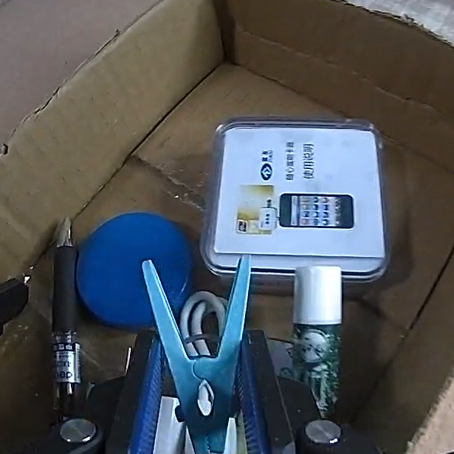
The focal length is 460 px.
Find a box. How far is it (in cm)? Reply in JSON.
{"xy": [121, 139], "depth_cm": 21.7}
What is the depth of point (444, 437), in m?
0.15
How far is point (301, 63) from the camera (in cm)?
21.4
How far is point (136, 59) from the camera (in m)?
0.20
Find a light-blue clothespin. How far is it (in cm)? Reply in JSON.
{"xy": [203, 382], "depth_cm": 11.3}
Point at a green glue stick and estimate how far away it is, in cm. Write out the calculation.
Location: (317, 286)
Opposite edges: (292, 339), (339, 341)
Apparent size = √((339 − 292)² + (341 − 339)²) = 47 px
Real size ≈ 1.5 cm
Depth = focal length × real size / apparent size = 460 × 1.5 / 47 = 14.7 cm
